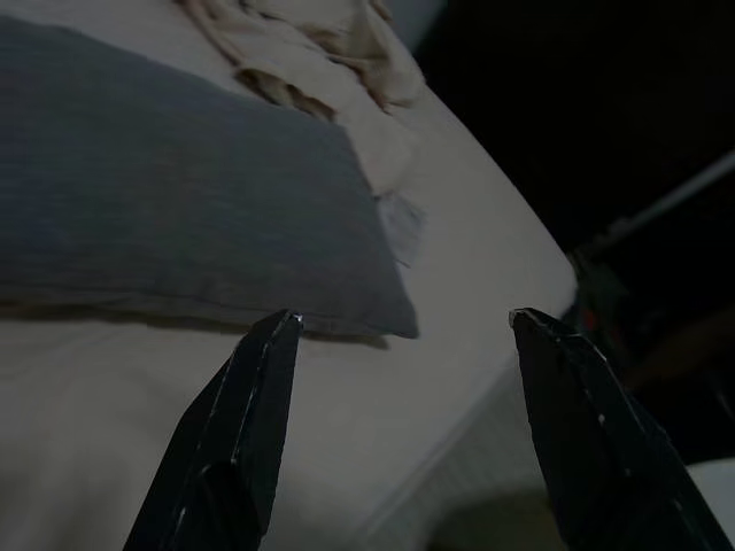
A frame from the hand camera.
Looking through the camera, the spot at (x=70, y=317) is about 34 cm away.
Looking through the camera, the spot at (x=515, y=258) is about 82 cm away.
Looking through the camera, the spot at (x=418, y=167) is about 82 cm away.
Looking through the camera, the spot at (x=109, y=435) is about 31 cm away.
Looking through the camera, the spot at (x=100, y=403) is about 32 cm away.
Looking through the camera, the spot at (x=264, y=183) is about 36 cm away.
